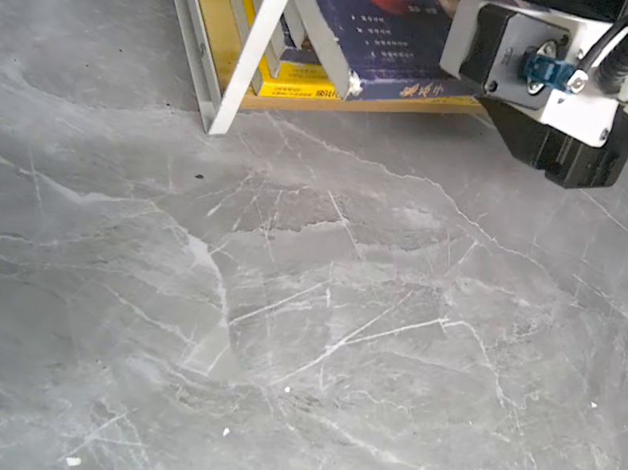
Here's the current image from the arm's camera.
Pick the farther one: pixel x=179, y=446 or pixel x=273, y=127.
Pixel x=273, y=127.
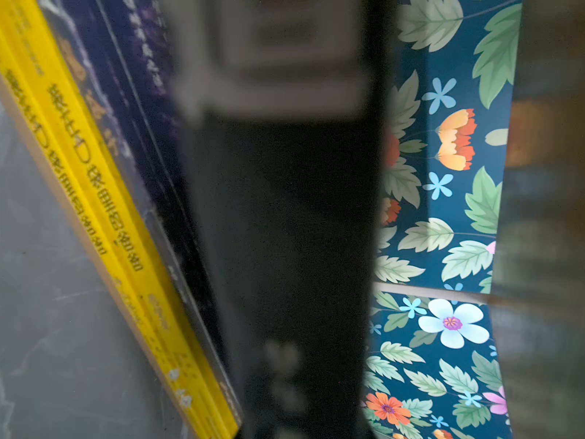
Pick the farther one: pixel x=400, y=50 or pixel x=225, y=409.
Pixel x=400, y=50.
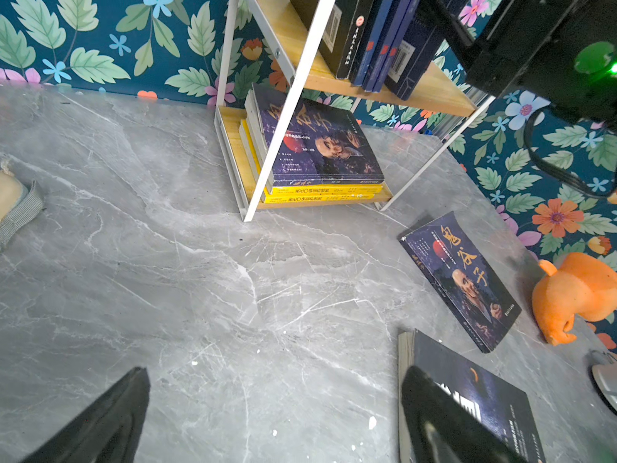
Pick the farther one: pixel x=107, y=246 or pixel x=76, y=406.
Pixel x=107, y=246.
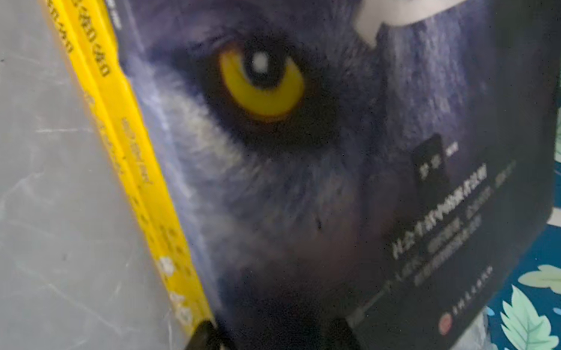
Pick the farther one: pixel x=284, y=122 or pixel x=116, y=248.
Pixel x=116, y=248.
